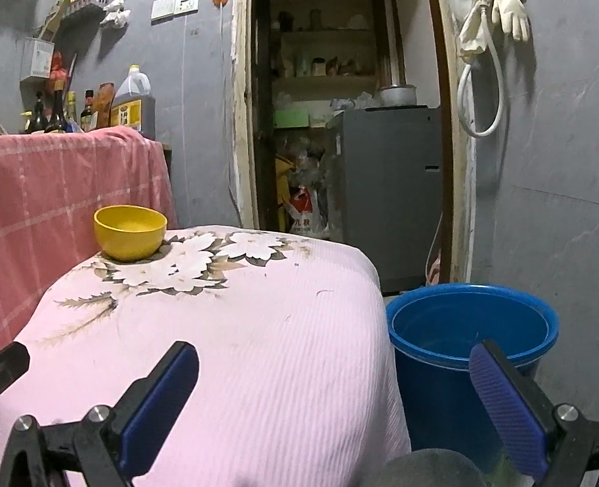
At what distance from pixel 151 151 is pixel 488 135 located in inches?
40.53

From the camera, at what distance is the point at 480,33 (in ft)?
2.25

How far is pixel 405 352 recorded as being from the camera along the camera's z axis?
35.0cm

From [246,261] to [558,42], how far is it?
911 mm

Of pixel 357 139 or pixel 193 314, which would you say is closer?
pixel 193 314

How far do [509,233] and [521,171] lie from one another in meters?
0.21

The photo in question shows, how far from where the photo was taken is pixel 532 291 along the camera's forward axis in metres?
0.74

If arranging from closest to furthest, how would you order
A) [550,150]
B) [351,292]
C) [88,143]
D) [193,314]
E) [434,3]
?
[193,314], [351,292], [88,143], [550,150], [434,3]

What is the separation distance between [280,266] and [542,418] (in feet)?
1.38

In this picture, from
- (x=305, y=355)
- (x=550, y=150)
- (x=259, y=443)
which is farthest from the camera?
(x=550, y=150)

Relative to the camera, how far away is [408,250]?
1379mm

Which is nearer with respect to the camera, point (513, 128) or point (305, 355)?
point (305, 355)

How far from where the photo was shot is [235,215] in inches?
38.29

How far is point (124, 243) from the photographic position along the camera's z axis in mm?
456

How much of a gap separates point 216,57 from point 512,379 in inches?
41.41

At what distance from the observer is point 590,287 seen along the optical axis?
0.50 m

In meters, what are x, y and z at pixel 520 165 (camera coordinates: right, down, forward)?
(0.663, -0.246, 0.770)

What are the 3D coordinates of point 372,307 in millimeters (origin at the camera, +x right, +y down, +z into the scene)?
(84, 74, 355)

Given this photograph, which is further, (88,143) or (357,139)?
(357,139)

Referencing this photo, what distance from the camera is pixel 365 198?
1319mm

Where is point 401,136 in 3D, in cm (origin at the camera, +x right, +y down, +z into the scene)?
(43.1, -46.5, 126.2)

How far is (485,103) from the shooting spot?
840 millimetres

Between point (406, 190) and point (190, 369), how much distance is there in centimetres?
134.1
